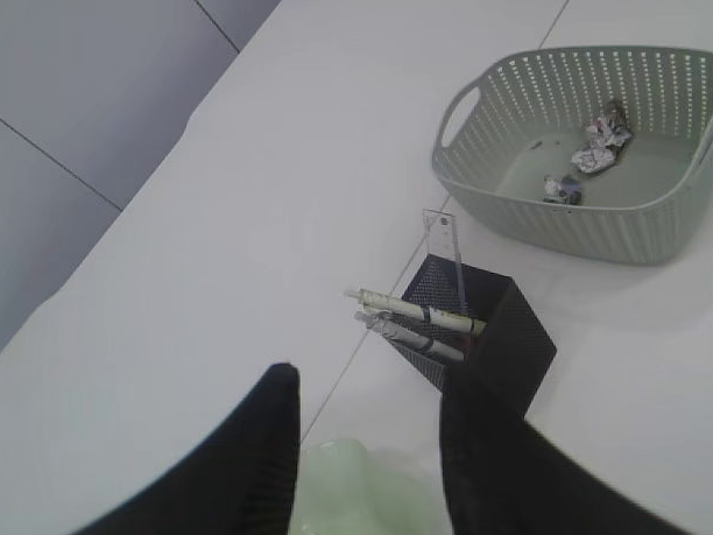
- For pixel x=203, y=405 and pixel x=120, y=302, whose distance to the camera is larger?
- pixel x=120, y=302
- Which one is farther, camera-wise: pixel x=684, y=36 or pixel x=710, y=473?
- pixel x=684, y=36
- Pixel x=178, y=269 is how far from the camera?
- 77.1 centimetres
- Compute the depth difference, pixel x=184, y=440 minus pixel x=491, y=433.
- 50.9 centimetres
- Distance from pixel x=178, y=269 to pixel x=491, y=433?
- 73.0 centimetres
